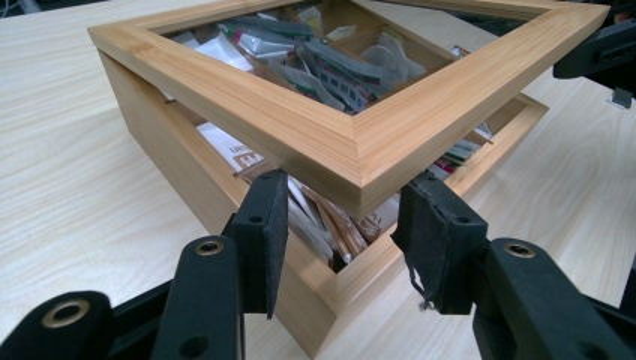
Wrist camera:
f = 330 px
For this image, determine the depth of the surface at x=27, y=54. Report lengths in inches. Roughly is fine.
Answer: roughly 13 inches
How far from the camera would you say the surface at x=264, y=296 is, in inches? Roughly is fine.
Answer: roughly 3 inches
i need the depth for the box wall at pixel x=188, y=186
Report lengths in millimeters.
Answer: roughly 200 millimeters
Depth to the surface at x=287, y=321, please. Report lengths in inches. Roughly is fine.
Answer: roughly 7 inches
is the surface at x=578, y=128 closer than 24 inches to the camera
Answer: yes
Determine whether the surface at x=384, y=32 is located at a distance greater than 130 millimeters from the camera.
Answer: yes
